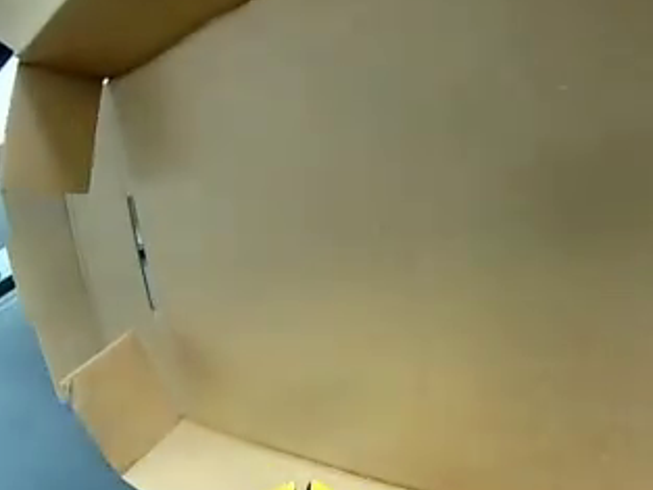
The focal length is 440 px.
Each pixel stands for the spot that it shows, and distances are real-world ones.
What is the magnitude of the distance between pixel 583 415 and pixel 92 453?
17.5 centimetres

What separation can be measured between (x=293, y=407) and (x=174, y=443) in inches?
2.30

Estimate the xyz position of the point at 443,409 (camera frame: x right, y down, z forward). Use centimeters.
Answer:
(2.8, 3.7, 9.5)

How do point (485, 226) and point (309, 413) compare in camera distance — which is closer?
point (485, 226)

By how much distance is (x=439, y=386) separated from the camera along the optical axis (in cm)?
9.4

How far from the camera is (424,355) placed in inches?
3.75

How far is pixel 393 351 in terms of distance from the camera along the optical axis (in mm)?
100

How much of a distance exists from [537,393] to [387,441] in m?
0.043

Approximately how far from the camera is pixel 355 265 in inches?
4.00

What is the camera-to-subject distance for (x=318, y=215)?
10.5cm

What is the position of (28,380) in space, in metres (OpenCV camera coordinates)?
(-0.202, 0.082, 0.236)

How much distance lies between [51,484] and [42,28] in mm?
167

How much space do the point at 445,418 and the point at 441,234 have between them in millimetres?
43

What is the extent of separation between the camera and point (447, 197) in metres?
0.086

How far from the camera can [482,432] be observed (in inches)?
3.53

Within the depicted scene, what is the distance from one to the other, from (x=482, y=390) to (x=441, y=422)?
0.047 ft

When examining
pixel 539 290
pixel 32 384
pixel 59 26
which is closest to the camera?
pixel 539 290

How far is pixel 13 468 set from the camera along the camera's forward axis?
5.79 inches

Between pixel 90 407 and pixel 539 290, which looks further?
pixel 90 407

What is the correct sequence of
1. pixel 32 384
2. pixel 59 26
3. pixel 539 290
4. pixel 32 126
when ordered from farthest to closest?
pixel 32 384, pixel 32 126, pixel 59 26, pixel 539 290

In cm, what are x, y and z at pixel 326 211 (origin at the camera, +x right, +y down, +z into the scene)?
(0.0, -0.8, 10.4)

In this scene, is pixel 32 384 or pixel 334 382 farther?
pixel 32 384

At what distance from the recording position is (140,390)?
0.148 meters
